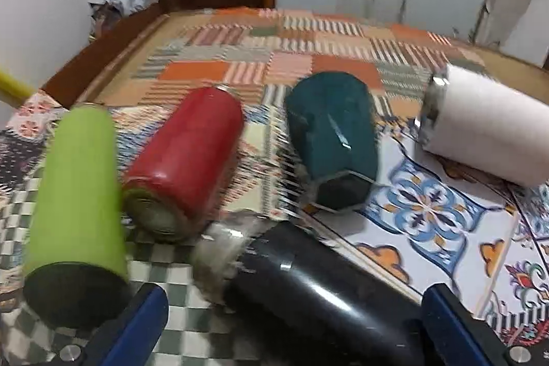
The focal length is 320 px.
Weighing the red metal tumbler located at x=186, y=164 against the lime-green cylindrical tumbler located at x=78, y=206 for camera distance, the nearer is the lime-green cylindrical tumbler.
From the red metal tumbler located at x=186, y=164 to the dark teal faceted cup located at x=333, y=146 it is 89 millimeters.
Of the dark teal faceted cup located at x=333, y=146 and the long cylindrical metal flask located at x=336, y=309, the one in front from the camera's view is the long cylindrical metal flask.
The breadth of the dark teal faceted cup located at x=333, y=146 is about 58 millimeters.
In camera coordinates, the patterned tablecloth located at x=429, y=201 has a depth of 237 millimeters.
